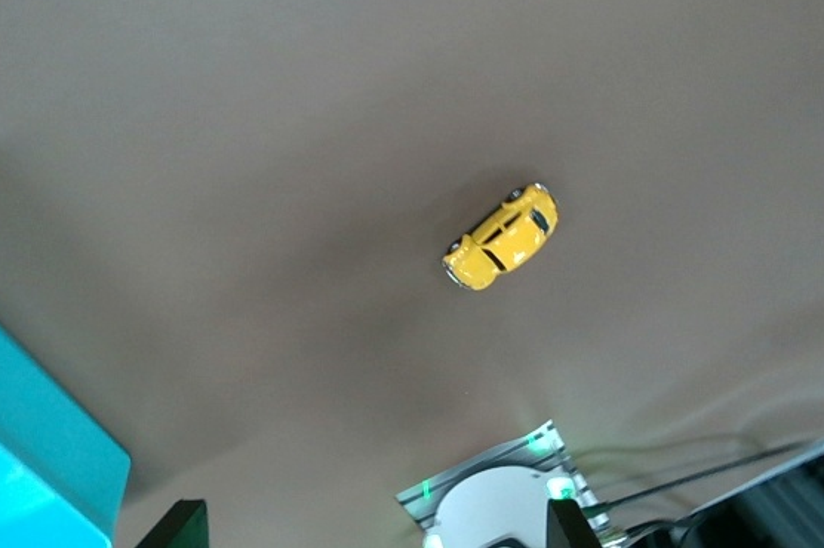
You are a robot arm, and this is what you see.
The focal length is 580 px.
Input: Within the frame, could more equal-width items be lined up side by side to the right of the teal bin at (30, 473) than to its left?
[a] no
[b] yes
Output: [b] yes
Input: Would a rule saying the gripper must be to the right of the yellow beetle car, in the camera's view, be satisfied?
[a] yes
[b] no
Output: [b] no
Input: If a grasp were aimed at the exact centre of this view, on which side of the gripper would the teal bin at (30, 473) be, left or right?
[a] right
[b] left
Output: [b] left
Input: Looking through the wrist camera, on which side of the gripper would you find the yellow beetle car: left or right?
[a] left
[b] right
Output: [b] right
